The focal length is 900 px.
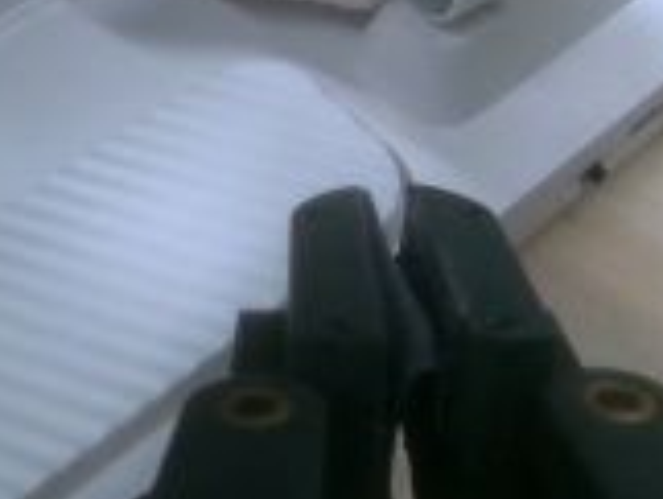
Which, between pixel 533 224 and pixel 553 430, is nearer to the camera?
pixel 553 430

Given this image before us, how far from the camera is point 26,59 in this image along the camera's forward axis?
0.472 feet

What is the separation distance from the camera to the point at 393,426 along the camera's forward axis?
78 millimetres

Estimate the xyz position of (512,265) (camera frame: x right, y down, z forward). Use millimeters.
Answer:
(17, 1, 84)

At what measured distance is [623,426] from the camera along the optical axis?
6.7 centimetres

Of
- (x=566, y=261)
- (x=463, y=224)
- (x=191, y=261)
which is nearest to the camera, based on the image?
(x=463, y=224)

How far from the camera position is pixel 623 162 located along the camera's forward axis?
0.471 feet

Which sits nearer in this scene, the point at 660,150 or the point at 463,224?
the point at 463,224

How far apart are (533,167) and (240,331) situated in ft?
0.180

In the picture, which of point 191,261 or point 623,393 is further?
point 191,261

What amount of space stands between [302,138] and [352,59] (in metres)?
0.019

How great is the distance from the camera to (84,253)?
0.386 ft

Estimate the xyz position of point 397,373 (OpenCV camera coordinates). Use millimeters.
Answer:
(6, 11, 79)

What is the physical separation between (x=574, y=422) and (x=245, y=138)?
7.0cm

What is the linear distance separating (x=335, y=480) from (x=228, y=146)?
0.199 feet

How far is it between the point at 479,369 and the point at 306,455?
0.68 inches

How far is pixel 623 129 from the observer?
13.0cm

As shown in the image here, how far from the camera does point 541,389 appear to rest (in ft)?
0.241

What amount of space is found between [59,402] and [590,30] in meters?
0.091

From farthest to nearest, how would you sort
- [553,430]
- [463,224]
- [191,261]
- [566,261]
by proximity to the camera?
1. [566,261]
2. [191,261]
3. [463,224]
4. [553,430]

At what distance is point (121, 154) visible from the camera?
0.415 ft

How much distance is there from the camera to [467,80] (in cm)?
12.3

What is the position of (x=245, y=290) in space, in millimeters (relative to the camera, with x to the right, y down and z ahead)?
(-11, 5, 109)
